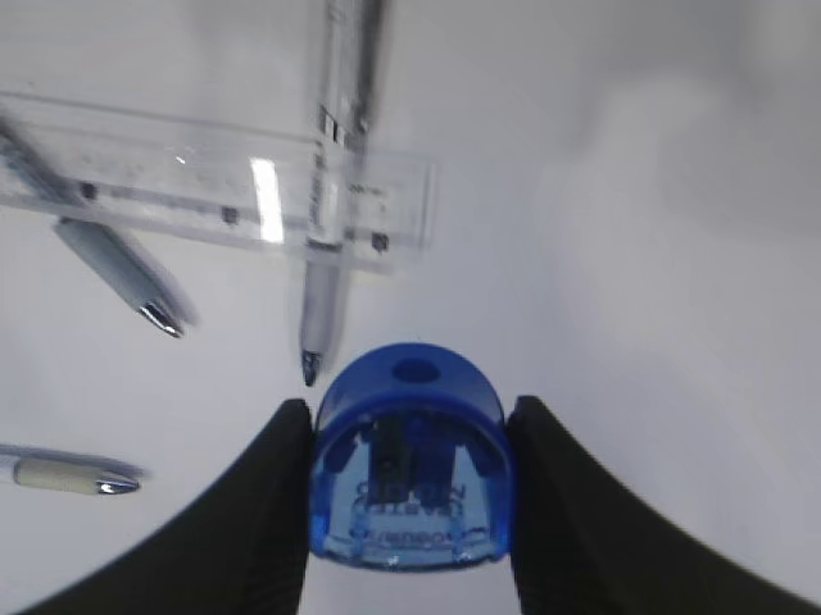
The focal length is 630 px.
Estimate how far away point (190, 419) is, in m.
0.25
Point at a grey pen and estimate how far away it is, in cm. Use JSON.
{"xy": [90, 240], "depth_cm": 22.4}
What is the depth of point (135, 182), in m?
0.21
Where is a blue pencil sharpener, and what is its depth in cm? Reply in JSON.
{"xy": [412, 473], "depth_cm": 10.4}
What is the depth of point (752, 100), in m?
0.18
